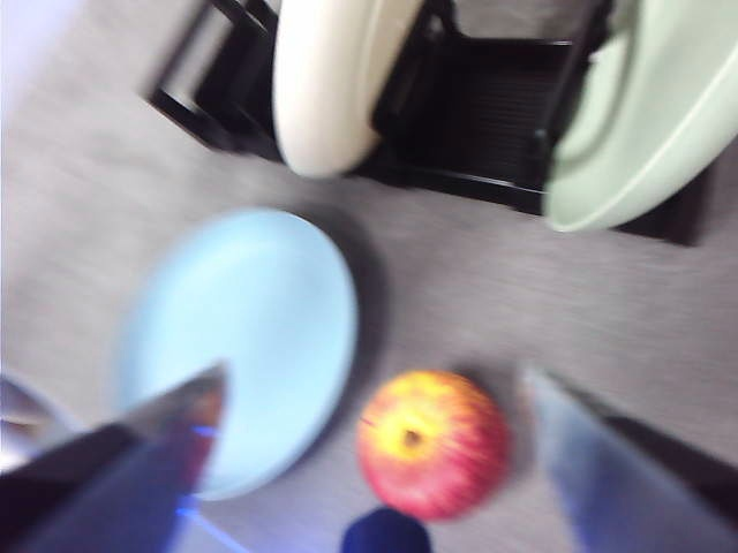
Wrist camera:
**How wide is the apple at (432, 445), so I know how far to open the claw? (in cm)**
About 7.7 cm

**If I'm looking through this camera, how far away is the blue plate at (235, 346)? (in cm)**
About 37.8 cm

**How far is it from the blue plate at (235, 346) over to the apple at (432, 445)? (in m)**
About 0.193 m

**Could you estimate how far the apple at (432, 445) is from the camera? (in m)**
About 0.237 m

